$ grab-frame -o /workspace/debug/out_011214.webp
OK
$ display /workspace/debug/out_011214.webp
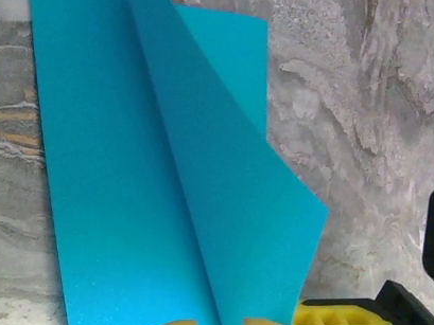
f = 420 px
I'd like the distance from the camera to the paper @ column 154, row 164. 132 mm
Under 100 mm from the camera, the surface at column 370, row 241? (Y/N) N
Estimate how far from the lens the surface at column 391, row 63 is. 277 mm
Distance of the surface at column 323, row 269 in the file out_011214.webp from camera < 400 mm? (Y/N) Y
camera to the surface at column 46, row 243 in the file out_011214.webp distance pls 114 mm
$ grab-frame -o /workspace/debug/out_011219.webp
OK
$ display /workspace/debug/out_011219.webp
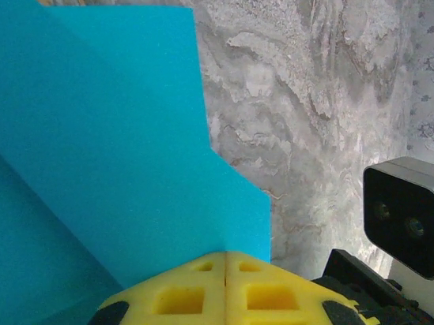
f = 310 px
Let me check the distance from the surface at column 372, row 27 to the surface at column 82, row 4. 275 mm
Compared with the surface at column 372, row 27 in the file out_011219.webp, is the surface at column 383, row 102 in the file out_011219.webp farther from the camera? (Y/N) Y
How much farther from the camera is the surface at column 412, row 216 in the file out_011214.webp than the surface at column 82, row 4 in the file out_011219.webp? 263 mm
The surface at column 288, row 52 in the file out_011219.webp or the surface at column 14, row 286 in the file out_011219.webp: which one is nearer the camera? the surface at column 14, row 286 in the file out_011219.webp
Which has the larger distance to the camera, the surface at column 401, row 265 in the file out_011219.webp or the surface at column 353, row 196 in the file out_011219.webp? the surface at column 353, row 196 in the file out_011219.webp
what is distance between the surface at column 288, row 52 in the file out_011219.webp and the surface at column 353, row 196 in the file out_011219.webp 175 mm
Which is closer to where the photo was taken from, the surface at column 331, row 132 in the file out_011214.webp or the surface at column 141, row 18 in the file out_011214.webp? the surface at column 141, row 18 in the file out_011214.webp
